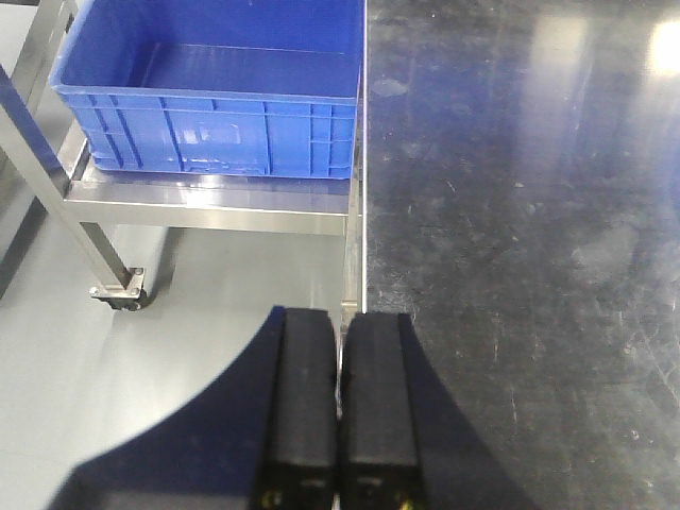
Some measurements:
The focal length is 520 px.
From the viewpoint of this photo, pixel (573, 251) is 29.0 cm away.
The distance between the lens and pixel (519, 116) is 34.7 cm.
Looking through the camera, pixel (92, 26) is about 78.5 cm away.
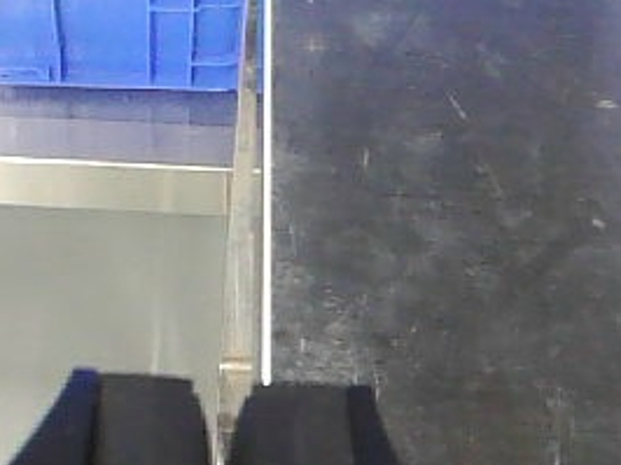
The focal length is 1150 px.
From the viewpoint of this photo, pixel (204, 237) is 123.8 cm away.
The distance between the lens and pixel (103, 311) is 117.8 cm.
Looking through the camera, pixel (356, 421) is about 11.4 cm away.
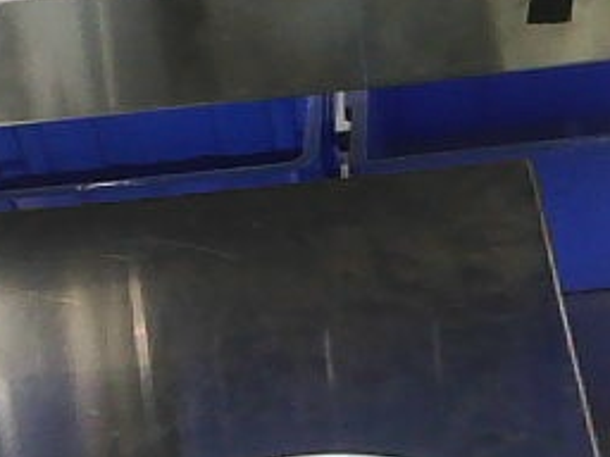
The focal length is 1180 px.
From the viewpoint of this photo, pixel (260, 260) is 50.8 cm away.
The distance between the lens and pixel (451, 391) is 42.4 cm.
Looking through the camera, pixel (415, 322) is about 45.9 cm away.
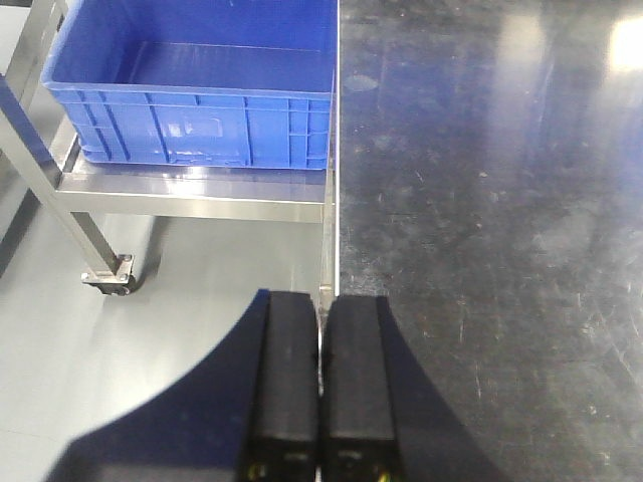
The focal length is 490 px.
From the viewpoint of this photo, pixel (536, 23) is 40.8 cm away.
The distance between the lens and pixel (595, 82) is 36.9 cm.
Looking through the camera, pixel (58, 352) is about 106.4 cm away.
